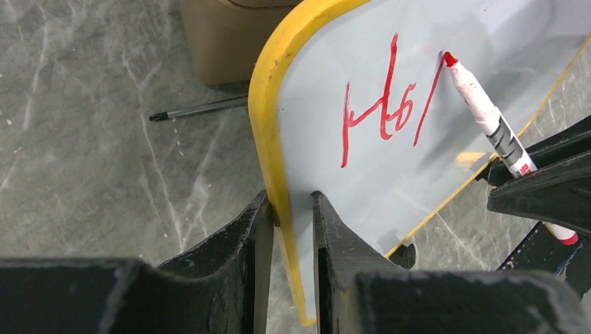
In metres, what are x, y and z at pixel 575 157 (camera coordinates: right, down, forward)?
(0.118, -0.004, 0.144)

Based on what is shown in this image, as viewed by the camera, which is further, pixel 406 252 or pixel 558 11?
pixel 406 252

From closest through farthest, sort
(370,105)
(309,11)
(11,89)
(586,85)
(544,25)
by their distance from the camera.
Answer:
(309,11), (370,105), (544,25), (11,89), (586,85)

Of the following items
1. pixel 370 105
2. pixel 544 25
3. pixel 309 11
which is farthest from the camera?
pixel 544 25

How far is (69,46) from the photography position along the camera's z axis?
28.2cm

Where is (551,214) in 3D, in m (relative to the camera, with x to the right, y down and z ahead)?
(0.119, 0.022, 0.160)

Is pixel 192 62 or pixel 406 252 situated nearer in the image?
pixel 192 62

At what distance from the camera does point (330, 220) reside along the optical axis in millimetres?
107

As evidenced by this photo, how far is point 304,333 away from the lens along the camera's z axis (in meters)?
0.321

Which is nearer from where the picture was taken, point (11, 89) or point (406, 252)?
point (11, 89)

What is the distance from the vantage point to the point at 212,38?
233 millimetres

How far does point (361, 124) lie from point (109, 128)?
230 mm

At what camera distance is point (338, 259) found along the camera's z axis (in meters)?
0.079

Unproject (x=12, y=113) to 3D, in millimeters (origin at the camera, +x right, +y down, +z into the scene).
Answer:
(-206, -39, 264)

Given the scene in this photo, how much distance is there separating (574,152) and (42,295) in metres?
0.192

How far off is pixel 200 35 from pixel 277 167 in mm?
175

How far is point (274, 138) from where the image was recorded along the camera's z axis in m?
0.105

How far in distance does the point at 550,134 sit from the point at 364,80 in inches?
18.77

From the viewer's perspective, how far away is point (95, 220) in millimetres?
274

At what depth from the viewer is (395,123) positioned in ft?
0.496

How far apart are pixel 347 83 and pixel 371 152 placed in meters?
0.050

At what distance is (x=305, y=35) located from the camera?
0.286 ft

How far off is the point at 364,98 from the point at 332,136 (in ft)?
0.056
